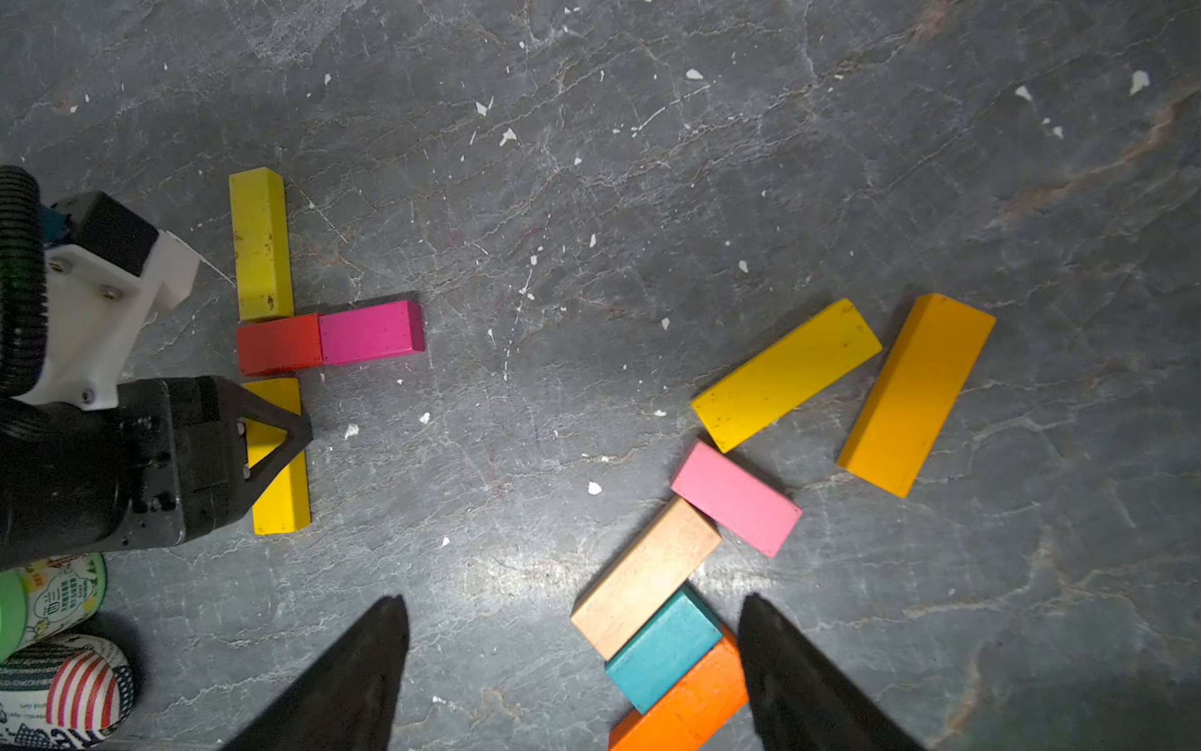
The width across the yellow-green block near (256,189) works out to 3.3 cm.
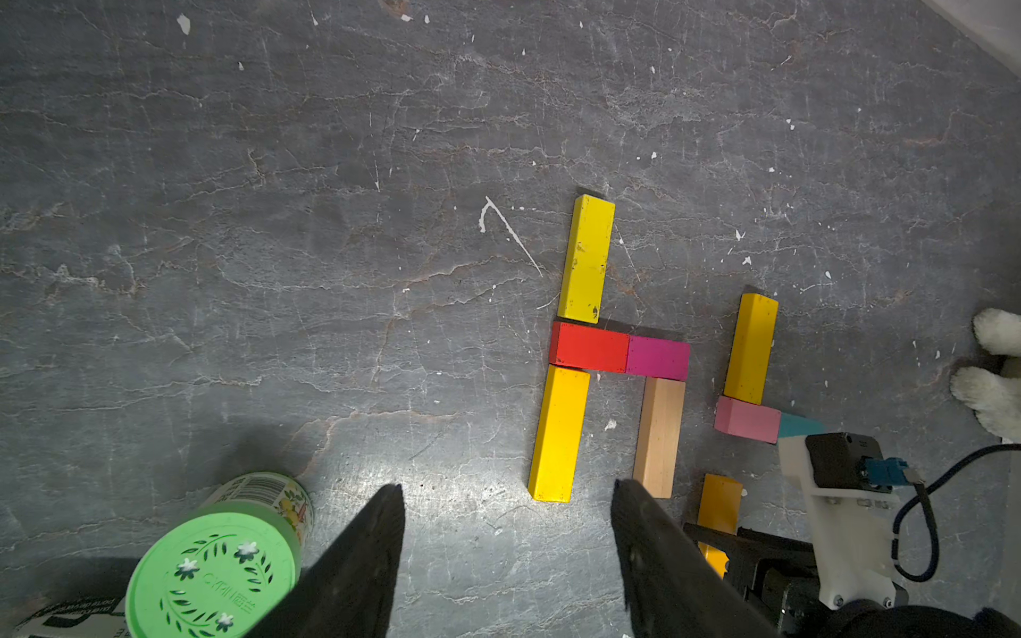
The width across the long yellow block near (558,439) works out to 3.3 cm.
